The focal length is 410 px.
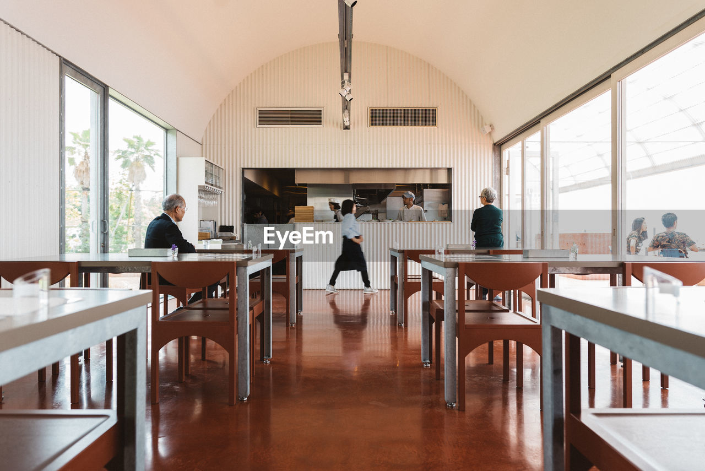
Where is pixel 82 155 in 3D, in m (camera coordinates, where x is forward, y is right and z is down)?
(4.14, -2.74, -0.82)

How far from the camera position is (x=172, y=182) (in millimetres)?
6191

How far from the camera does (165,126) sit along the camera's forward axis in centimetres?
609

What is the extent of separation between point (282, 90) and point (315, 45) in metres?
1.02

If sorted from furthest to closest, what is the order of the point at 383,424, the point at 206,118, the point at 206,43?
the point at 206,118 > the point at 206,43 > the point at 383,424

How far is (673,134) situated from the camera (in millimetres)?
3338

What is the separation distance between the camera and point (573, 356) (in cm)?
104

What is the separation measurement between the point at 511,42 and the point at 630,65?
5.80ft

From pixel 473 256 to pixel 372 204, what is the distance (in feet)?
15.8

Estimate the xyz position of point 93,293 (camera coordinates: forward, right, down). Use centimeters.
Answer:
(106, -67, 15)

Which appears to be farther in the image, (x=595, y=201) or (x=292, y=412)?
(x=595, y=201)

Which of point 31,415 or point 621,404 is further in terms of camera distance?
point 621,404

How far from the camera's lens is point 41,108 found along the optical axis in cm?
348

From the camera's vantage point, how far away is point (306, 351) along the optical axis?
11.2 feet

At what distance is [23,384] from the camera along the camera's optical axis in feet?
8.65

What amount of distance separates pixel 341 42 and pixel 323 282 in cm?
423

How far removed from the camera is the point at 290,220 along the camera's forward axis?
7.70 m

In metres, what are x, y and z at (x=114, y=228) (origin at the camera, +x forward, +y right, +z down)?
(4.70, -2.75, -0.08)

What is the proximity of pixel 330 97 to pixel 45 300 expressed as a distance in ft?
23.4

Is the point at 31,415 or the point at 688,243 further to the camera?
the point at 688,243

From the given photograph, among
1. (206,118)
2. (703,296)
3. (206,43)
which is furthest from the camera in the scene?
(206,118)

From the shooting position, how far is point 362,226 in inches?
298

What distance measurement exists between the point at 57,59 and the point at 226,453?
3.78 m
